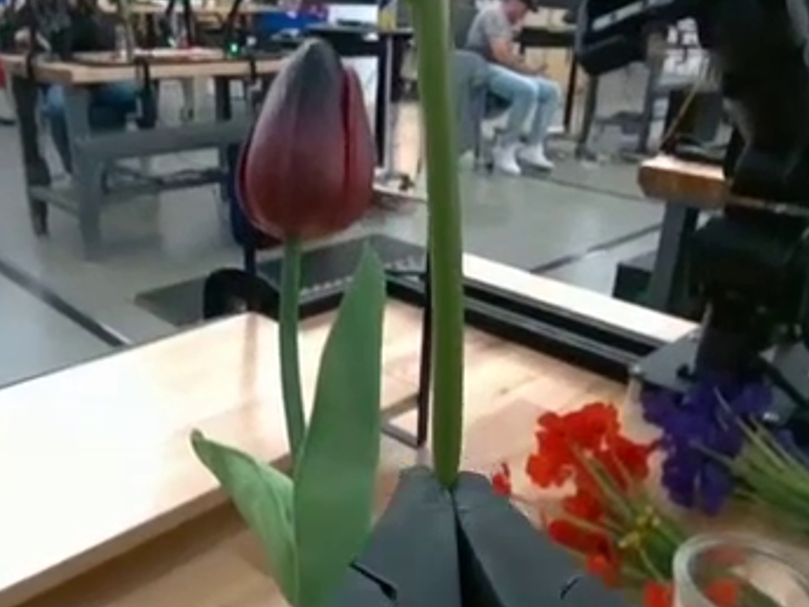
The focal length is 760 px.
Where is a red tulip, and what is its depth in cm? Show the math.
Pixel: (303, 174)
Edge pixels: (306, 43), (306, 237)
Apparent size = 237 - 43 = 194 px
Real size ≈ 4.6 cm
Distance = focal length * real size / apparent size = 760 * 4.6 / 194 = 18.0 cm
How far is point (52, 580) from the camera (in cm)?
36.5
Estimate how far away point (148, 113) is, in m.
3.505
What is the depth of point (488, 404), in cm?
62.3
